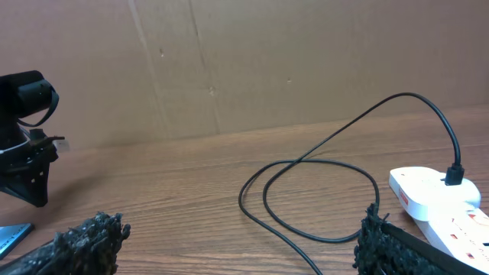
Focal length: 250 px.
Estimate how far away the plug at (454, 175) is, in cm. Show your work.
True size ≈ 2.4 cm
Edges: (452, 185), (457, 164)
Size in the image = √((457 - 452)² + (185 - 164)²) = 22 px
Depth = focal length · true size / size in the image = 250 · 2.4 / 22 = 27.3 cm
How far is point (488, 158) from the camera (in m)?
0.386
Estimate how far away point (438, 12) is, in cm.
49.6
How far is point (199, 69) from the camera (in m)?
0.605
